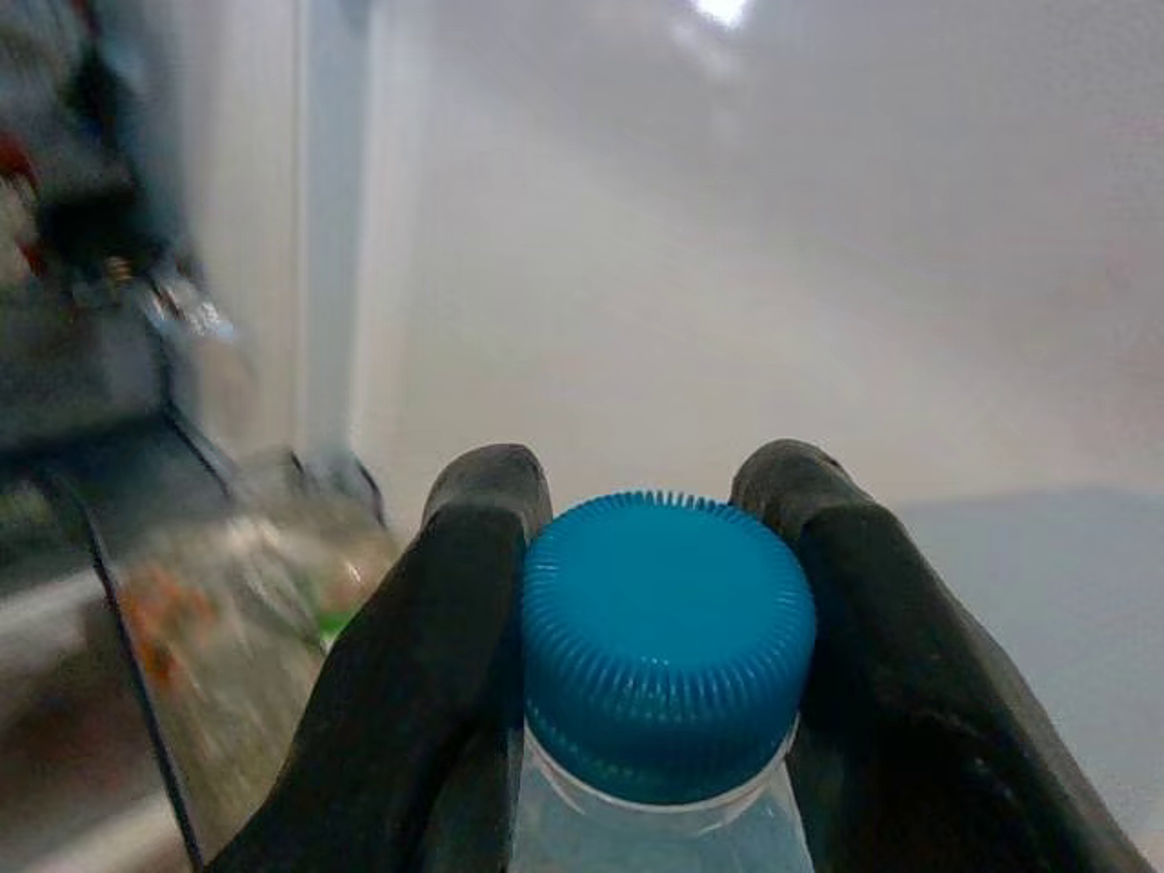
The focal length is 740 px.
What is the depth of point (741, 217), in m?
0.212
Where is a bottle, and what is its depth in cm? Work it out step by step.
Position in the image: (668, 617)
Edge pixels: (525, 681), (802, 686)
Span in the image = √((802 - 525)² + (686 - 681)²) = 277 px
True span ≈ 2.5 cm
Distance from the camera = focal length · true span / span in the image = 740 · 2.5 / 277 = 6.7 cm
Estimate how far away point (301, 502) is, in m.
0.336
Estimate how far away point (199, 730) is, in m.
0.266
